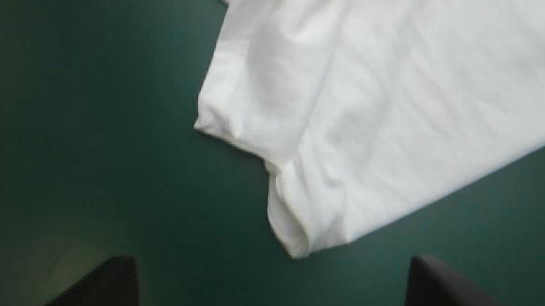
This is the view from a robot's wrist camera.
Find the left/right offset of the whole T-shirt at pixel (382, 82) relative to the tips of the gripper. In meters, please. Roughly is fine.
It comes to 0.07m right.
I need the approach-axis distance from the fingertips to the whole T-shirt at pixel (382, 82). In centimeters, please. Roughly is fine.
Estimated 19cm.
